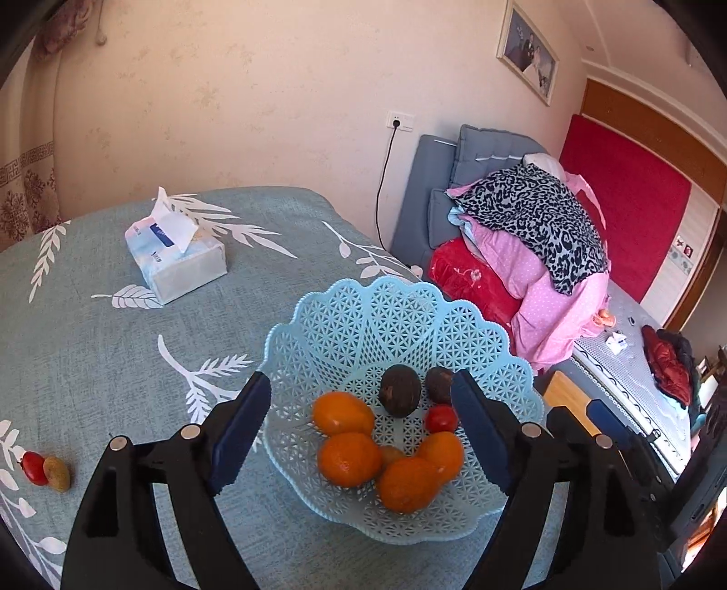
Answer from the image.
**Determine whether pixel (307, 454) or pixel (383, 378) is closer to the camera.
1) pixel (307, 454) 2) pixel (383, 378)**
1) pixel (307, 454)

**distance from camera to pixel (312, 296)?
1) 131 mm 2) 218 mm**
2) 218 mm

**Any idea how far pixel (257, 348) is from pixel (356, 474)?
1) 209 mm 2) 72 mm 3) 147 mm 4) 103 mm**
3) 147 mm

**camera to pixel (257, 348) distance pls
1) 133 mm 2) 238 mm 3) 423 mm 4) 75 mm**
2) 238 mm

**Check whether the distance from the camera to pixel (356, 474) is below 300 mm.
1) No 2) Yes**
2) Yes

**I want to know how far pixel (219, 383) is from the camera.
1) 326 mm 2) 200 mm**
2) 200 mm

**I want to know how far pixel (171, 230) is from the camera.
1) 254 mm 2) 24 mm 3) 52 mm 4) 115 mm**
1) 254 mm

